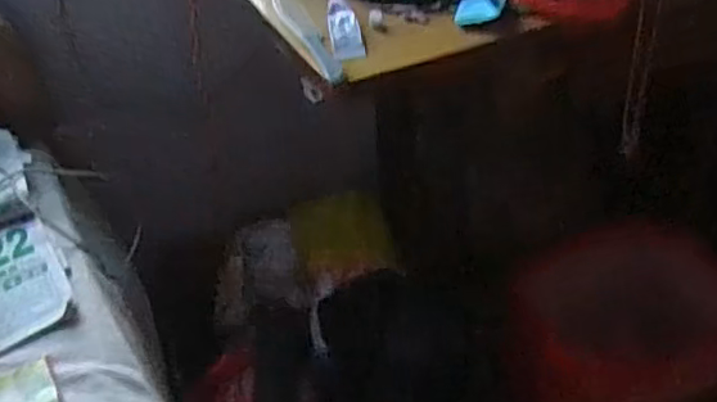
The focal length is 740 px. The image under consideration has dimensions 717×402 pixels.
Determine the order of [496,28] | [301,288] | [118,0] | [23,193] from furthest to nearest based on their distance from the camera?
[301,288], [118,0], [23,193], [496,28]

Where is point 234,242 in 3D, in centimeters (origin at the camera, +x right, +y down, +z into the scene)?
(-16.9, 5.7, 103.5)

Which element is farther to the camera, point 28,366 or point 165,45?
point 165,45

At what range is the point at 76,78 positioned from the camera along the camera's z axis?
92.4 cm

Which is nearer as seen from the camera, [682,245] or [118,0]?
[118,0]

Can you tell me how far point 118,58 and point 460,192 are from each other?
47.2 centimetres

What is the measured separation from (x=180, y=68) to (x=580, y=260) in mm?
603

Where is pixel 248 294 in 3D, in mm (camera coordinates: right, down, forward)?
(-149, 129, 1031)

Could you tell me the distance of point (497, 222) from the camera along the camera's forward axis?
103.1cm

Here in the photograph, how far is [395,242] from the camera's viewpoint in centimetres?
102.4

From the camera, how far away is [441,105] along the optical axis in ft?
3.269

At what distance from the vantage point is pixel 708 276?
40.83 inches

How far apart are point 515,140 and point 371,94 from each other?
20.8cm

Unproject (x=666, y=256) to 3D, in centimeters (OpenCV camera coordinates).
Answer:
(44.0, 7.9, 103.5)

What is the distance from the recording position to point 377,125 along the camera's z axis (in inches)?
40.33

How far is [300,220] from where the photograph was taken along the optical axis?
104.1cm

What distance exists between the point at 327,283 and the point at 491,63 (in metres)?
0.372

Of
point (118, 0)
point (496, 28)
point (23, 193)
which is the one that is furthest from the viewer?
point (118, 0)

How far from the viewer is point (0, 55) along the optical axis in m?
0.883

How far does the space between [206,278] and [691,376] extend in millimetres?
696

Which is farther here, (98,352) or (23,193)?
(23,193)

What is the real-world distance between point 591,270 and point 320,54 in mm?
619

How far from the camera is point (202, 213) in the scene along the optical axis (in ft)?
3.366
